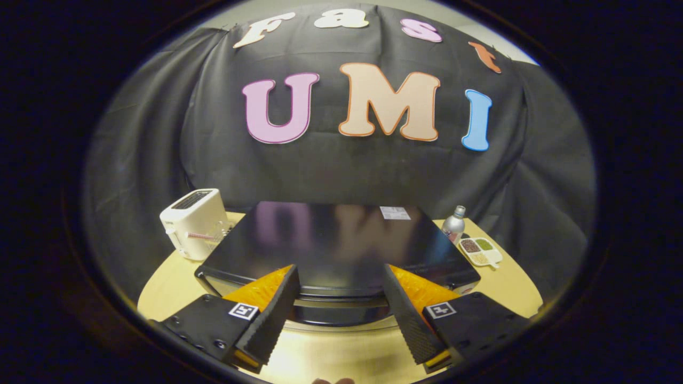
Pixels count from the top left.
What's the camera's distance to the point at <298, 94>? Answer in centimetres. 47.5 cm
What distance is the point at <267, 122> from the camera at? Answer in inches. 20.5 in
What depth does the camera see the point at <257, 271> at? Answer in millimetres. 151 mm
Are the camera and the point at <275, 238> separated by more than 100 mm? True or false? true
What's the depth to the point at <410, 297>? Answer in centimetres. 9.0 cm
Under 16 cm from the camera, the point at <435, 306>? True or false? true
